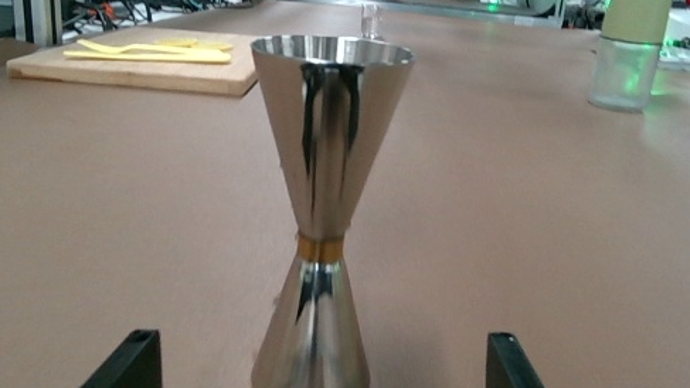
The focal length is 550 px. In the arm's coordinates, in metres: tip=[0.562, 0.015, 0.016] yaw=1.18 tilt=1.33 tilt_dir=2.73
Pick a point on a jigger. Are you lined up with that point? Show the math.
Jigger: at (326, 213)
Going straight down, the gripper lands at: (326, 342)
Gap right in the image ≈ -0.002 m
Gap up in the image ≈ 0.013 m
Image right, in the arm's axes = (cos(yaw), sin(yaw)) = (cos(1.18), sin(1.18)) = (0.381, 0.925)
Image up, in the arm's axes = (-sin(yaw), cos(yaw)) = (-0.925, 0.381)
Move = gap right · image right + gap up · image up = -0.002 · (0.381, 0.925) + 0.013 · (-0.925, 0.381) = (-0.013, 0.003) m
Target = tip + move = (0.562, 0.015) + (-0.013, 0.003) = (0.549, 0.018) m
Distance to move = √((-0.013)² + 0.003²) = 0.013 m
Lined up (within 0.02 m)? 0.013 < 0.02, so yes
